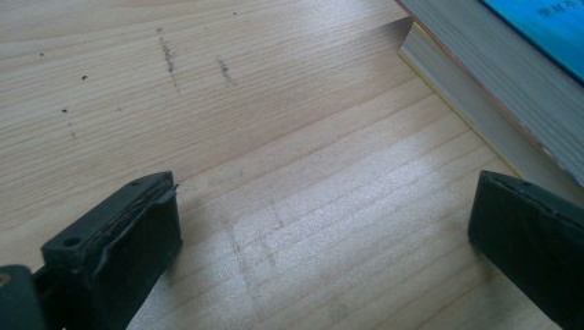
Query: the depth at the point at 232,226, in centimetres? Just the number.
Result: 9.8
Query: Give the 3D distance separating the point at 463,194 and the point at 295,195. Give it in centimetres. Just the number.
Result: 5.8
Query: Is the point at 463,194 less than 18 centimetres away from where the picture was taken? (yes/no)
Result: yes
